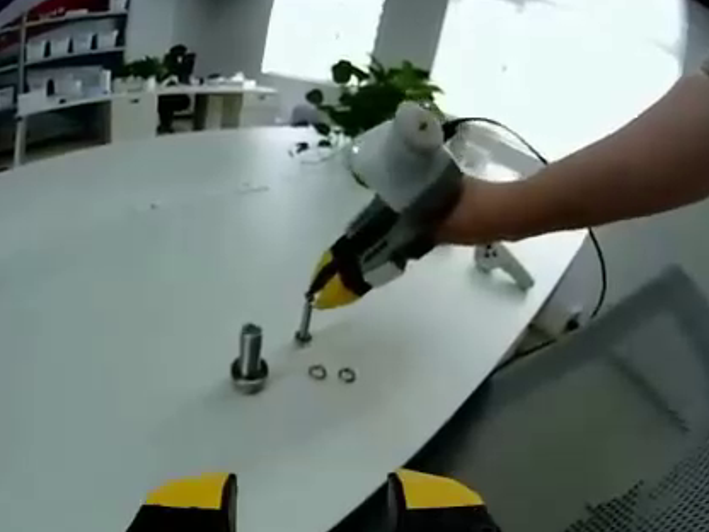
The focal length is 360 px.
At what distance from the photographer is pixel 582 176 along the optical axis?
25.2cm

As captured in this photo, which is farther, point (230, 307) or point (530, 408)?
point (230, 307)

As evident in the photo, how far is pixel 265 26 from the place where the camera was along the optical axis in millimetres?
3980

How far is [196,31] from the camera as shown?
15.127 feet

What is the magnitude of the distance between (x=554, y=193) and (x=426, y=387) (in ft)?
0.795

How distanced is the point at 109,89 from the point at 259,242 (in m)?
3.323

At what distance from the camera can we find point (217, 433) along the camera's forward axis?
0.881ft

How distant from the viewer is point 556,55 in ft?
6.528

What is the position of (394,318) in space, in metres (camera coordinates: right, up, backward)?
(0.054, -0.068, -0.475)

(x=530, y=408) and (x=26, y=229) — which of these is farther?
(x=26, y=229)

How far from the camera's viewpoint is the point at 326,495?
0.247 meters

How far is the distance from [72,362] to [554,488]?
18.12 inches

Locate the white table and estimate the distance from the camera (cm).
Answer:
[79,292], 36.6 cm

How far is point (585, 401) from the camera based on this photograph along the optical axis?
0.257 meters

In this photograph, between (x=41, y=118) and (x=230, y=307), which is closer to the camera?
(x=230, y=307)

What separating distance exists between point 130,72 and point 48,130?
216.2 cm

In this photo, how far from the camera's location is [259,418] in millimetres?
295

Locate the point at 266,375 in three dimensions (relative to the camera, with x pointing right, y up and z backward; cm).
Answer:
(-8.2, -10.3, -32.2)
